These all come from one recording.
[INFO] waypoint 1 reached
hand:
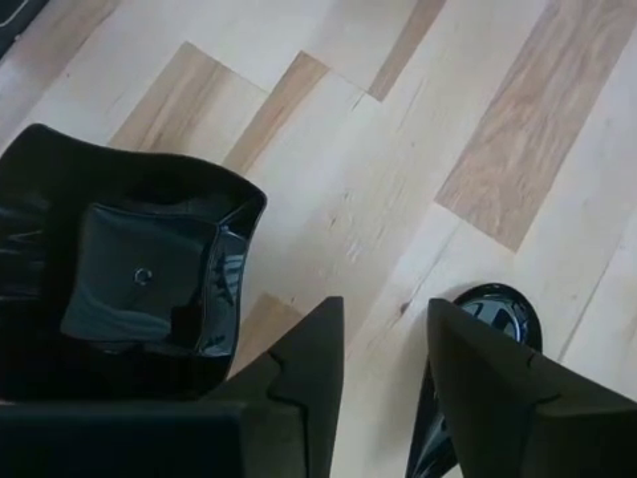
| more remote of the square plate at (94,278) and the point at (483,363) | the square plate at (94,278) |
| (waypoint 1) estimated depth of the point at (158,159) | 15.3 cm |
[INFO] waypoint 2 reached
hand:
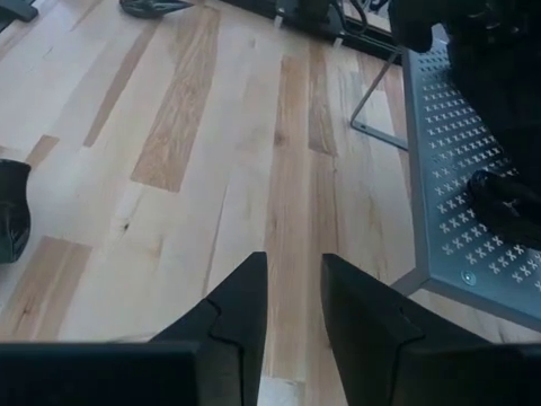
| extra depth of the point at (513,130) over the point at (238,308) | 13.3 cm |
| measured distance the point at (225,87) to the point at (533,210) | 35.9 cm |
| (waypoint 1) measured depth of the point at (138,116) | 18.8 cm |
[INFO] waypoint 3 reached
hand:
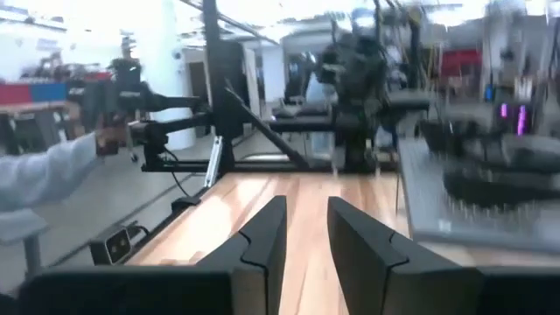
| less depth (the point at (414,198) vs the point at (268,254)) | the point at (268,254) |
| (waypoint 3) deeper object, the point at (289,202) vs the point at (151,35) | the point at (151,35) |
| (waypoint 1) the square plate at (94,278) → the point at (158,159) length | 5.9 cm |
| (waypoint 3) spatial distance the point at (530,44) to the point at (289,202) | 416.2 cm |
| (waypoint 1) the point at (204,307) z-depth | 17.4 cm |
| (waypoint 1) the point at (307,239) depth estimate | 18.8 cm |
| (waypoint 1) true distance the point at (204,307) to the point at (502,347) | 12.5 cm |
